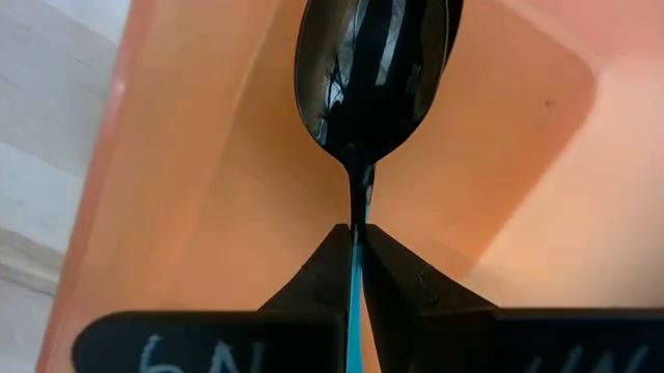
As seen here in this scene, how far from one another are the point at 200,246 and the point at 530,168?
0.404ft

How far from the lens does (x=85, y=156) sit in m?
0.10

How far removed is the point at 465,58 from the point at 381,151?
0.139ft

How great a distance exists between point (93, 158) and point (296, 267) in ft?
0.25

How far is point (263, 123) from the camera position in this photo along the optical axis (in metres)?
0.11

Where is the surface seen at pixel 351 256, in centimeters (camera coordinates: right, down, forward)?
(0.5, 1.8, 8.3)

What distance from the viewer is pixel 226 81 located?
0.10 meters

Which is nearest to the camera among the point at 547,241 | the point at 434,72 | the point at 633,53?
the point at 434,72

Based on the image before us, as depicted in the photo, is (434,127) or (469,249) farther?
(469,249)

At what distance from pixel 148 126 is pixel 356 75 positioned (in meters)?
0.07

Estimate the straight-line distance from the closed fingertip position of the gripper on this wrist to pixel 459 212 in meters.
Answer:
0.04

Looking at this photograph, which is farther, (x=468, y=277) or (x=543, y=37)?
(x=468, y=277)

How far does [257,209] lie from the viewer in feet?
0.39

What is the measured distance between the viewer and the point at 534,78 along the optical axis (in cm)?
10.9

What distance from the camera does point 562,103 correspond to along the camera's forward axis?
113 millimetres

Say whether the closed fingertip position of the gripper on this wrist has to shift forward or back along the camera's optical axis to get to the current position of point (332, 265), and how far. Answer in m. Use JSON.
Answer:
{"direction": "back", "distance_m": 0.034}

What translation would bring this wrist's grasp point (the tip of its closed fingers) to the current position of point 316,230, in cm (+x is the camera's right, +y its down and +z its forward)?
(-1.5, -0.1, 1.5)

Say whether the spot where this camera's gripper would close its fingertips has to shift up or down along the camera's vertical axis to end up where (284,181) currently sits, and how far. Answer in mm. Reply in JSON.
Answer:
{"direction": "up", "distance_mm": 19}

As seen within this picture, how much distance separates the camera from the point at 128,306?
12.9 centimetres

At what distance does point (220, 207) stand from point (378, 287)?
6.2 cm

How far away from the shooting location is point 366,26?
8.2cm

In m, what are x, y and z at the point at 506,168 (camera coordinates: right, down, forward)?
(0.064, -0.005, 0.121)

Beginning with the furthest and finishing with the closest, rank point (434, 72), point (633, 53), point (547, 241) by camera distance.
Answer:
point (547, 241)
point (633, 53)
point (434, 72)

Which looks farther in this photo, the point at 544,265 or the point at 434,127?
the point at 544,265

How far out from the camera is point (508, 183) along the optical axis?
124 millimetres

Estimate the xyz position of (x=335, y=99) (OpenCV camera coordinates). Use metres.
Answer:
(0.001, -0.022, 0.089)

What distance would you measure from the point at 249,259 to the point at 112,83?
7.3 centimetres
